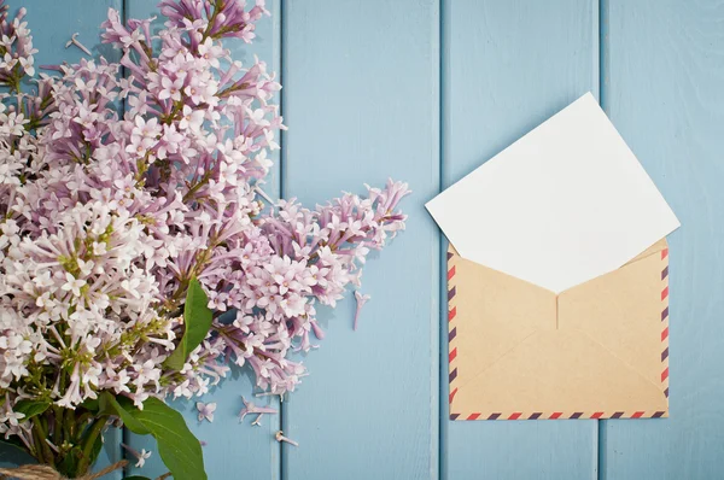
Looking at this photo, what's the depth of the green leaf at (192, 325) in m? A rough figure will do. Leave out the unit.
0.72
Looking at this photo, what's the depth of point (605, 291) in m? A rough figure will do. Leave out the unit.
0.88
Looking at this photo, what's the depth of point (695, 403) in m? A rough figure will do. Leave out the unit.
0.89
Looking at this photo, what's the depth of point (474, 115) in m? A rough figure will do. Leave out the unit.
0.87
Looking at this photo, what's the depth of point (285, 286) in m? A rough figure will do. Leave out the unit.
0.75
